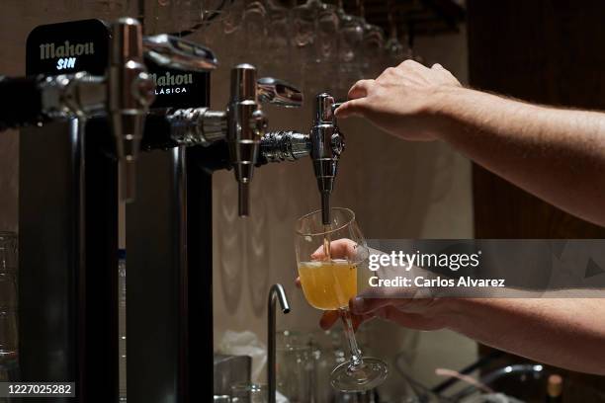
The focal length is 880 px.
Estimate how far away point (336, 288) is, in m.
1.284
